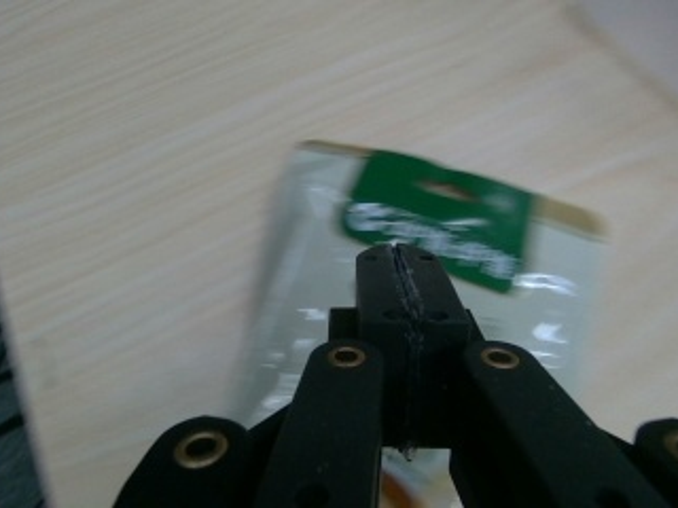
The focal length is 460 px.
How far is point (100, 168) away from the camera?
0.21 meters

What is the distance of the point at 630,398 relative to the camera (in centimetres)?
15.2

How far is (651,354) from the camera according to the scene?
0.16 metres

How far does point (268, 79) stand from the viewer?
0.746ft

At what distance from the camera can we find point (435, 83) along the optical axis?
0.22m

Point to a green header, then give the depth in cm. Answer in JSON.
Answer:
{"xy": [445, 219], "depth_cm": 17.7}

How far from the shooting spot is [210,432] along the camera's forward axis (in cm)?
6.2

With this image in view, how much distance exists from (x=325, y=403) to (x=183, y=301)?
5.14 inches

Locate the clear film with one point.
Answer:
(314,252)

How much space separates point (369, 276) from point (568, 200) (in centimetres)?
12.3

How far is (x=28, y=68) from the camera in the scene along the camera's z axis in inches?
9.60

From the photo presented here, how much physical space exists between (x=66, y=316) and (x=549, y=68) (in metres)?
0.24

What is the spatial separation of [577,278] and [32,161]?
0.24 m

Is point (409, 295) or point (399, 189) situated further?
point (399, 189)

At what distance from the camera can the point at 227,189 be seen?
0.661 feet

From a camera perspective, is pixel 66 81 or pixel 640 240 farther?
pixel 66 81

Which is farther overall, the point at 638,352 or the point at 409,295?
the point at 638,352

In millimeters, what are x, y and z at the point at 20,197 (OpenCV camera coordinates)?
(-142, -25, 209)

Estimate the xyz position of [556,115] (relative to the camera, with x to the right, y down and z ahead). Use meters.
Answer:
(0.098, -0.062, 0.203)
